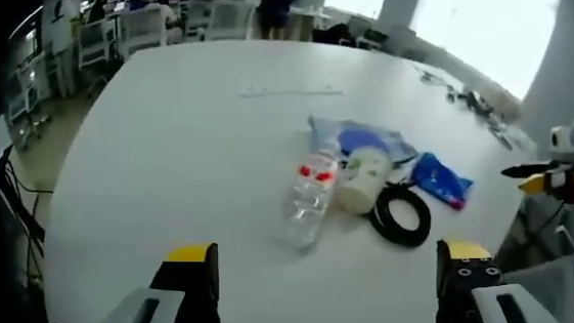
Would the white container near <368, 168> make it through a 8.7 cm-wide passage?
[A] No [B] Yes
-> [B]
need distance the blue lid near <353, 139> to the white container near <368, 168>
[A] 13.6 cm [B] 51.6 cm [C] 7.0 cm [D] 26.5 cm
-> [A]
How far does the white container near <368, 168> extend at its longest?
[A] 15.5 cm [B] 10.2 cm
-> [B]
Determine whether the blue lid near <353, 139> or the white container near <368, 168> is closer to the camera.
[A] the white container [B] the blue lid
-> [A]
